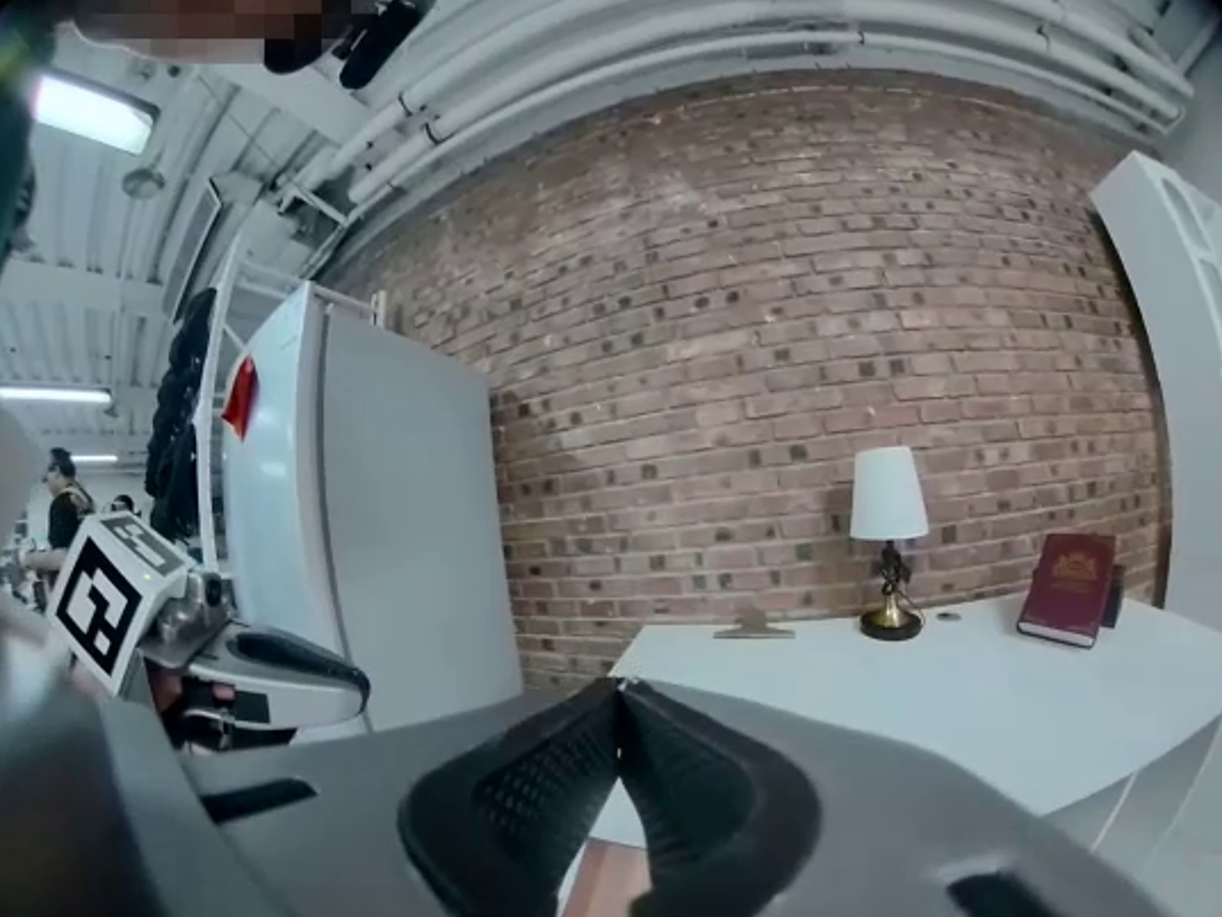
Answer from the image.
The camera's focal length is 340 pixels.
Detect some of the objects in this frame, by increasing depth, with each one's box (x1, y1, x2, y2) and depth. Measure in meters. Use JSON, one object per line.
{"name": "white refrigerator", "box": [223, 283, 522, 730], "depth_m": 0.536}
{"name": "white table lamp", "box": [850, 447, 930, 641], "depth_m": 0.547}

